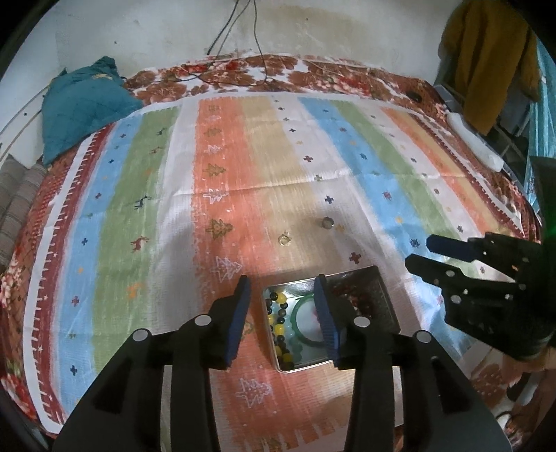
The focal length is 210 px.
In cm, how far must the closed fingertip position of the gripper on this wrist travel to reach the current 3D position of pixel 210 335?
6.5

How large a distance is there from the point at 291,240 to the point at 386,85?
3.246ft

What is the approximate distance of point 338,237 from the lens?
334mm

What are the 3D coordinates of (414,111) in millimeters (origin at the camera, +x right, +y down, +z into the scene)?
(636, -563, 763)

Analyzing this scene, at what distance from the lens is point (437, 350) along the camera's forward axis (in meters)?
0.05

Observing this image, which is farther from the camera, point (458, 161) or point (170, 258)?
point (458, 161)

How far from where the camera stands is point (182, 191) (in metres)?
0.35

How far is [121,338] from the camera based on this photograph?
198mm

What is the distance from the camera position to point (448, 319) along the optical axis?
0.09 meters

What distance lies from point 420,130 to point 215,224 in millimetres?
824

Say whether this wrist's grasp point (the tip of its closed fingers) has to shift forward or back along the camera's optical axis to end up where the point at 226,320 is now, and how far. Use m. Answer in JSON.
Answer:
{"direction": "back", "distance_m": 0.051}

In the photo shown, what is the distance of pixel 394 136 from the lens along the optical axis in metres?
0.56

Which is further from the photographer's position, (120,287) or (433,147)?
(433,147)

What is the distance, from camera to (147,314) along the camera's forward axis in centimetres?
22.6

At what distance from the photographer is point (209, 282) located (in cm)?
26.4

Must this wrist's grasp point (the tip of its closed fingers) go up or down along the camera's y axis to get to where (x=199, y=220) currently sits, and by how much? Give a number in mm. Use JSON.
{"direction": "up", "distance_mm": 49}

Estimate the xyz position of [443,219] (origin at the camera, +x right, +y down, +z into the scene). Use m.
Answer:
(0.375, -0.023, 0.391)

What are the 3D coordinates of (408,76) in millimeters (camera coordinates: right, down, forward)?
(739, -892, 842)

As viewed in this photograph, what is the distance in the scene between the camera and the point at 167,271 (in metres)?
0.27

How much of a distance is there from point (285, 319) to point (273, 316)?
0.82 inches

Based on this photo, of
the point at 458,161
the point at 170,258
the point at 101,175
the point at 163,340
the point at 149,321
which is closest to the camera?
the point at 163,340

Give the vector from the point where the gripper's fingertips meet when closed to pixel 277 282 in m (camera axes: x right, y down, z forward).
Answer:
(-0.006, 0.036, 0.152)

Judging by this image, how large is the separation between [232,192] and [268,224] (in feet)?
0.29

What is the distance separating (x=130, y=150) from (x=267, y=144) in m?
0.35

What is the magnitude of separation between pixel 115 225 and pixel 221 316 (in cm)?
34.5

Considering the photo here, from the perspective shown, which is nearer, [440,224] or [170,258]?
[170,258]

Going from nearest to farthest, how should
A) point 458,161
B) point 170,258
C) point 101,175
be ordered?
point 170,258 → point 101,175 → point 458,161
